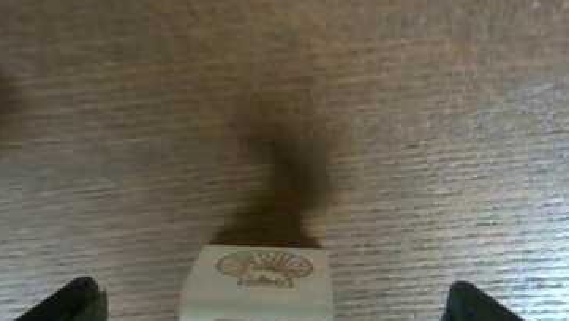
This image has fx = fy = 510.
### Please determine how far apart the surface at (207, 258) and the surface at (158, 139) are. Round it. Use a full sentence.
Measured in 3D, the distance from the surface at (207, 258) to the surface at (158, 139) is 4 centimetres.

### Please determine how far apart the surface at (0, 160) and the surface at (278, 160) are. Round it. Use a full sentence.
Measured in 3D, the distance from the surface at (0, 160) to the surface at (278, 160) is 7 centimetres.

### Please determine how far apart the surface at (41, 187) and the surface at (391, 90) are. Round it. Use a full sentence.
Measured in 3D, the distance from the surface at (41, 187) to the surface at (391, 90) is 9 centimetres.

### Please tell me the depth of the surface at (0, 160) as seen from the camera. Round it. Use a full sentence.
The distance between the camera and the surface at (0, 160) comes out to 13 centimetres.

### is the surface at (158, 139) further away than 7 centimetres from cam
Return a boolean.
true

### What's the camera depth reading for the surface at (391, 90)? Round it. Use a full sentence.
In camera coordinates, the surface at (391, 90) has a depth of 12 centimetres.

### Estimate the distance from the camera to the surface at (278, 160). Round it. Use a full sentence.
The distance between the camera and the surface at (278, 160) comes out to 13 centimetres.

